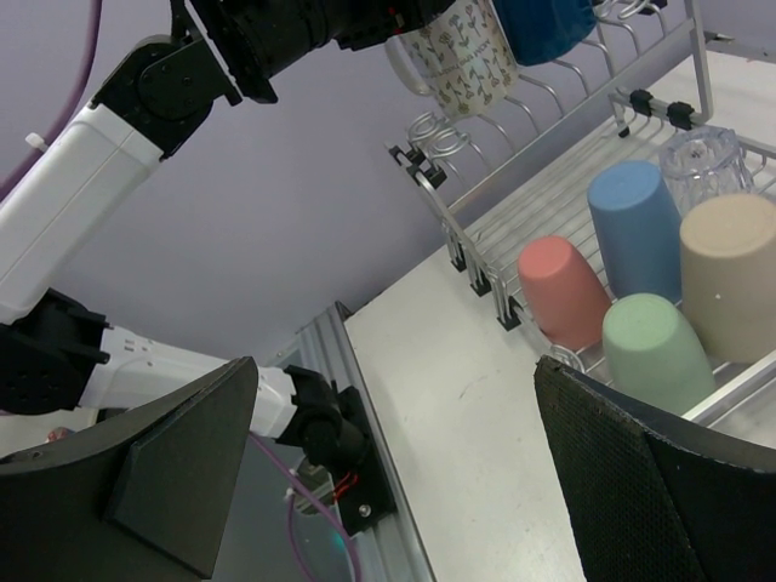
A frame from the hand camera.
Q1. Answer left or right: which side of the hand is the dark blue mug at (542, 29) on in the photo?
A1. right

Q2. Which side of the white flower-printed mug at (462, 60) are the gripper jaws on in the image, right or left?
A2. left

